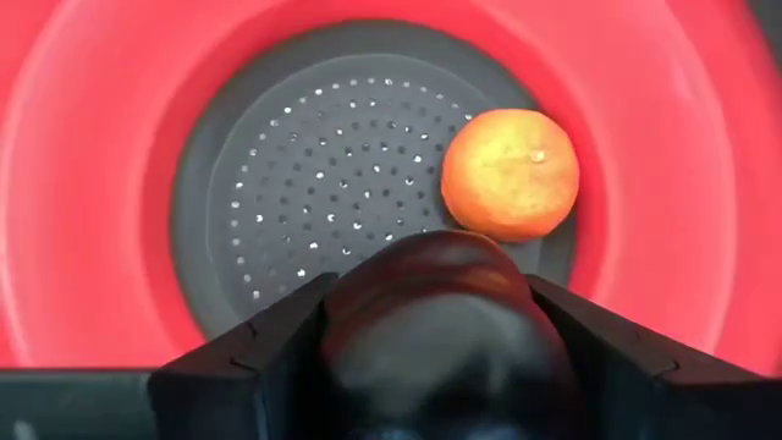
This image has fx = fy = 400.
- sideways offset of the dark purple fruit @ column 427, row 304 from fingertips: 0.005 m left
